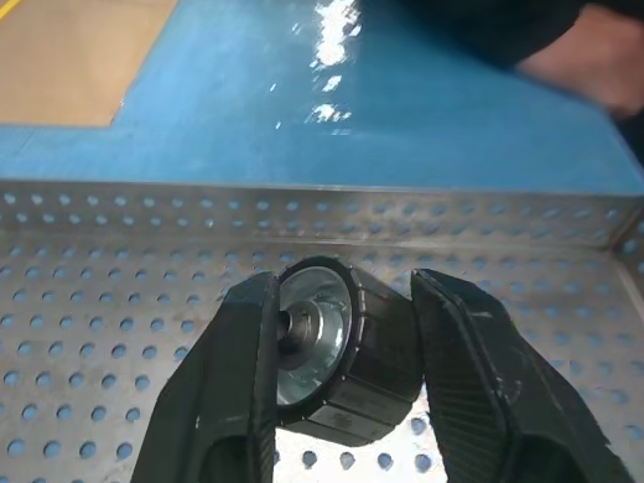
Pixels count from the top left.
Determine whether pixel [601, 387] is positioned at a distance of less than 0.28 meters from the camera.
yes
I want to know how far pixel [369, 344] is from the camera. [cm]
about 9.0 centimeters
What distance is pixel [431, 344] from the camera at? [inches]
about 3.5 inches
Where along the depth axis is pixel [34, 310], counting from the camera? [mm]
about 229 millimeters
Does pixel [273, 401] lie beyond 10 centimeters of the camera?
no
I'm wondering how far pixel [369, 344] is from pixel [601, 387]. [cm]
about 16.7 centimeters
